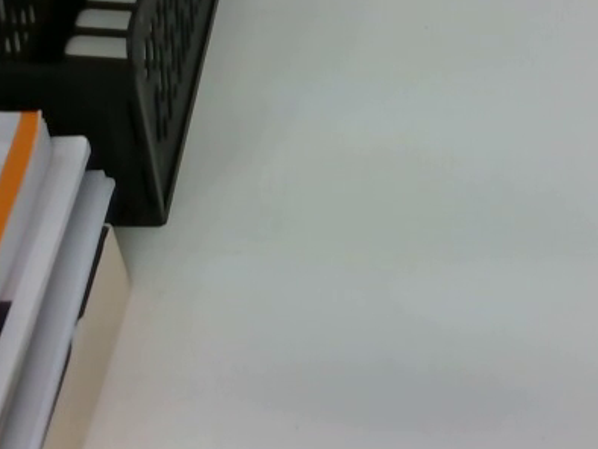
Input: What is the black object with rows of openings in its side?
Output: A plastic basket
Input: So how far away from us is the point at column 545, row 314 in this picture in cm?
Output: 39.2 centimeters
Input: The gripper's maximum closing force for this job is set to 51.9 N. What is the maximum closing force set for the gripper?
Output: The maximum closing force is set to 51.9 N.
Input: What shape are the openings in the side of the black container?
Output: They are elongated slots.
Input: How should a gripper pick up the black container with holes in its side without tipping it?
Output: Grip its rim and lift level
